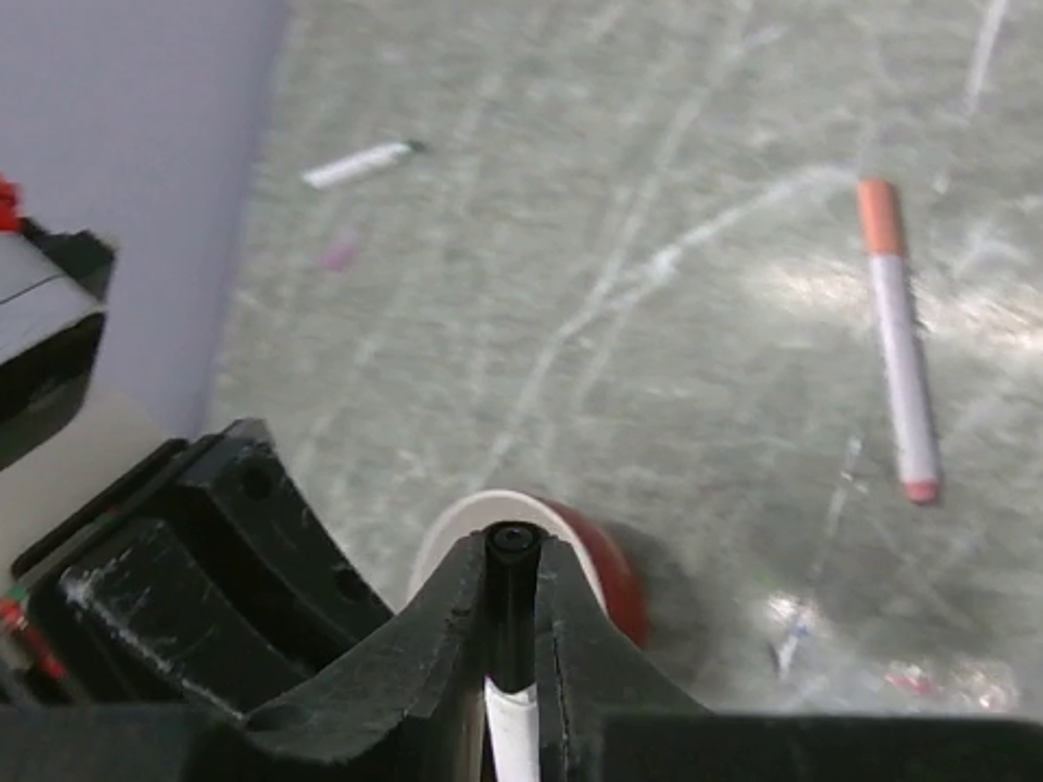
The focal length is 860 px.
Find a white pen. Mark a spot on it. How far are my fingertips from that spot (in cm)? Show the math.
Where the fingertips would meet: at (513, 562), depth ≈ 14.9 cm
White pen: at (907, 385), depth ≈ 31.3 cm
Ahead = object depth - fingertip depth = 31.3 - 14.9 = 16.4 cm
Right of the fingertips ≈ 13.9 cm
Down from the fingertips ≈ -4.4 cm
Total distance = √(ahead² + right² + down²) = √(16.4² + 13.9² + (-4.4)²) = 21.9 cm
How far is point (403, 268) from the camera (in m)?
0.520
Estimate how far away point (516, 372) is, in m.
0.453
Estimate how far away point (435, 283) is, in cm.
50.0
